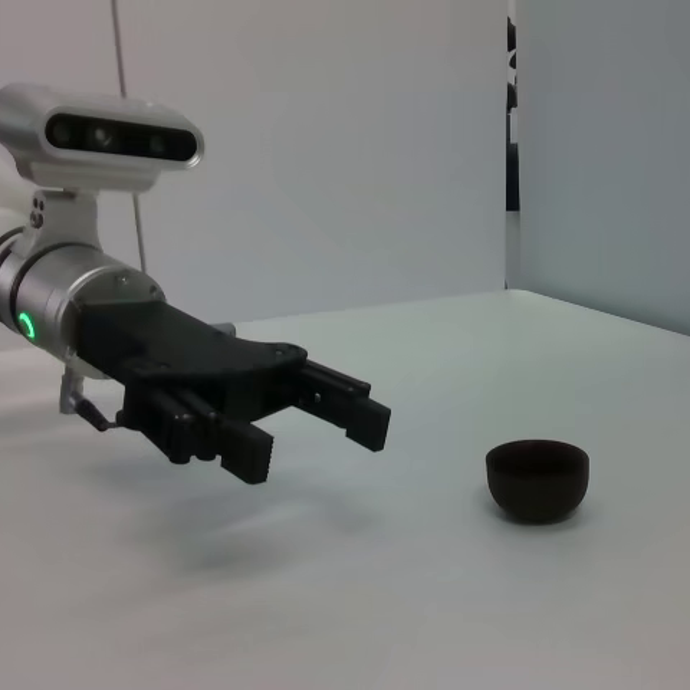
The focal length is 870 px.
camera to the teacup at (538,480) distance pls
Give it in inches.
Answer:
16.1 inches.
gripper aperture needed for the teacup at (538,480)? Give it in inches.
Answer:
1.9 inches.
